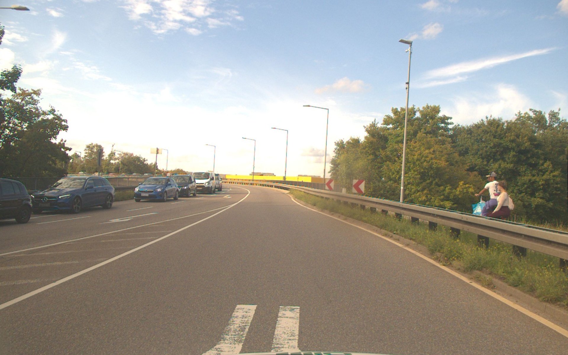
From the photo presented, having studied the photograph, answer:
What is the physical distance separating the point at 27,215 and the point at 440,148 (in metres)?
34.1

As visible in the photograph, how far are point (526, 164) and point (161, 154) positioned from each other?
31016mm

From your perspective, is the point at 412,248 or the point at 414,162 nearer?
the point at 412,248

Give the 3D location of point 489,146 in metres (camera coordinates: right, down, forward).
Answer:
(18.81, -2.50, 44.78)

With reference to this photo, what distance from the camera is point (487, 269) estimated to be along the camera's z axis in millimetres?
7558

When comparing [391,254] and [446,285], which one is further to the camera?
[391,254]

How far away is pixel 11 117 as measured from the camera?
25921 mm

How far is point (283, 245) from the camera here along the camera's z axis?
10.6 meters

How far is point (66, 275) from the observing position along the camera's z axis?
7260 mm

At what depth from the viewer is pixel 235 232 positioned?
13.1m

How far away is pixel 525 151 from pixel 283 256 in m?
39.8

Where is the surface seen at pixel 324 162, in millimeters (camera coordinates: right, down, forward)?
(3737, -1215, 49640)

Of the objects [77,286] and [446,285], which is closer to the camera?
[77,286]

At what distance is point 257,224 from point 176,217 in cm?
382

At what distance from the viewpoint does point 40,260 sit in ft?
27.6

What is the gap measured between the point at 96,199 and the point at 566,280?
62.4 feet

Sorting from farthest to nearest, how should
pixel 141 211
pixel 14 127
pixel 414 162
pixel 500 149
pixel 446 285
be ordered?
pixel 500 149
pixel 414 162
pixel 14 127
pixel 141 211
pixel 446 285

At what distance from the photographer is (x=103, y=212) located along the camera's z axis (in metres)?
20.1

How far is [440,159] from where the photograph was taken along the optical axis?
3617cm

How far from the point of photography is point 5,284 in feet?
21.9

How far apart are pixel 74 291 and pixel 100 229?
7.60 meters

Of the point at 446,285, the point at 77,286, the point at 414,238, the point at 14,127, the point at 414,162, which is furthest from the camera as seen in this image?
the point at 414,162

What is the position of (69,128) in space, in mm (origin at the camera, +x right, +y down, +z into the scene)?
(-12828, -2567, 28011)
